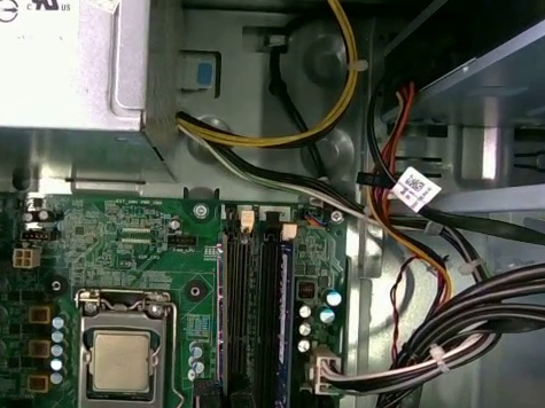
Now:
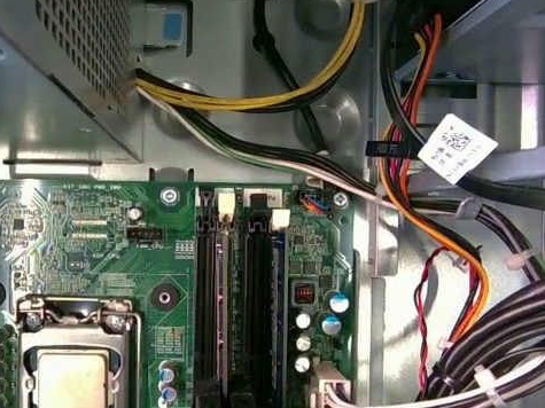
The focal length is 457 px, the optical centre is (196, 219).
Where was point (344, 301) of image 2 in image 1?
[338, 297]
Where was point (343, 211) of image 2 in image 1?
[338, 225]
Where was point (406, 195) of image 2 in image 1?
[387, 215]
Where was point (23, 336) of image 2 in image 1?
[82, 319]
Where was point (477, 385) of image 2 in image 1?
[432, 358]
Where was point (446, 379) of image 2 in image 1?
[412, 355]
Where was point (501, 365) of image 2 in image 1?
[450, 343]
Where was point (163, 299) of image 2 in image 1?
[194, 292]
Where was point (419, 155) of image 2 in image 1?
[392, 190]
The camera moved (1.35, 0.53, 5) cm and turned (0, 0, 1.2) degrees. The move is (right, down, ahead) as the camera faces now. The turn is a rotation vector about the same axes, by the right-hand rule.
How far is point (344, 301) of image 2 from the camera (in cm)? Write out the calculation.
Same point in image 1: (338, 297)
Lens distortion: small
Corrected for the turn = (338, 297) rotated by (0, 0, -1.2) degrees = (340, 294)
Parallax in y = 294 - 301 = -7 px, too small to triangulate
Depth by eye ≈ 18.6 cm
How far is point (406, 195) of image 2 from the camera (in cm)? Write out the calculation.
Same point in image 1: (387, 215)
Lens distortion: small
Corrected for the turn = (387, 215) rotated by (0, 0, -1.2) degrees = (387, 211)
Parallax in x = 387 - 406 = -19 px
Pixels from centre = 387 - 196 = 191 px
Depth = (focal length * move right - pixels from centre * move ahead) / parallax = (457 * 1.35 - 191 * 5) / (-19) = (616.95 - 955) / (-19) = -338.05 / (-19) = 17.8 cm
